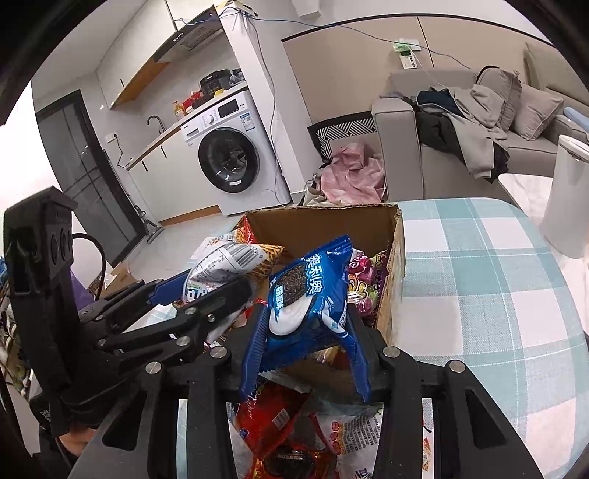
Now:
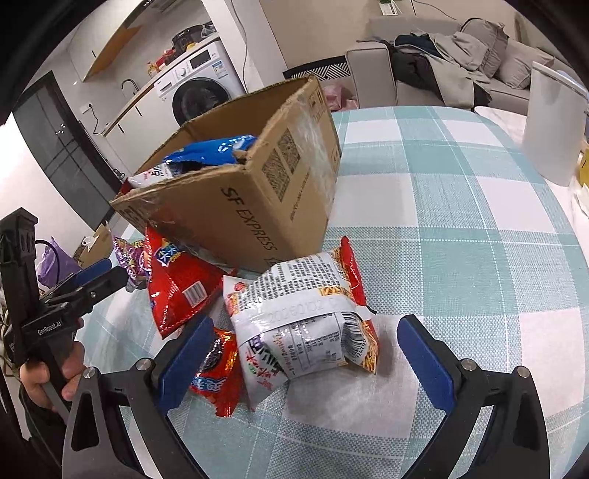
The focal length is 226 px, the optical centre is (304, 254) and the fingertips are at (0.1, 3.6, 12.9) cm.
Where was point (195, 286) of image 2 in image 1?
[281, 413]
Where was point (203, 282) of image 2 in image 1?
[286, 409]
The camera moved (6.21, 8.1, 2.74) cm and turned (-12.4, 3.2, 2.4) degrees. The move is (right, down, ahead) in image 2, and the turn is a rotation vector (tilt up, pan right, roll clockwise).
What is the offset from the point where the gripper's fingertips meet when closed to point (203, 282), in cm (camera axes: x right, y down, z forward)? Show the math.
Same point in image 1: (286, 409)
Lens distortion: too large to triangulate
Estimated depth ≈ 17.3 cm
Right of the camera ≈ -8.4 cm
Down from the camera ≈ 2.3 cm
From the fingertips = (right, down, depth) − fingertips = (-8.4, 2.3, 17.3) − (0.1, 3.6, 12.9) = (-8.5, -1.3, 4.4) cm
Would the fingertips close on that exact spot? no
